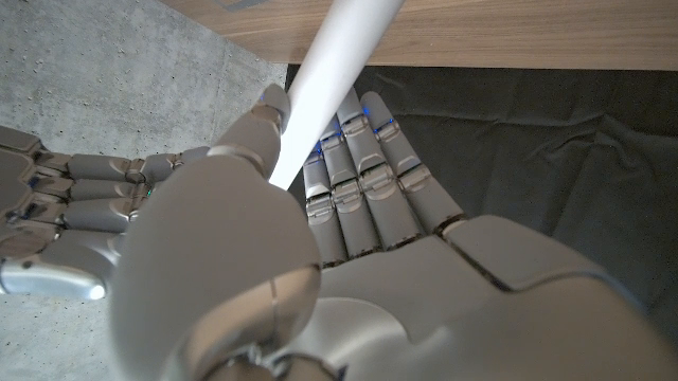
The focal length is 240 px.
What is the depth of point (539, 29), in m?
0.283
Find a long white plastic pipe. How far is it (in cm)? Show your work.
Position in the image: (322, 78)
Edges: (300, 69), (344, 96)
Size in the image = sqrt((344 - 300)**2 + (96 - 69)**2) = 52 px
Actual size ~ 2.3 cm
Distance = focal length * actual size / size in the image = 240 * 2.3 / 52 = 10.6 cm
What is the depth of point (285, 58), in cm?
72.6
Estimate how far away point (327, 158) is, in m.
0.128
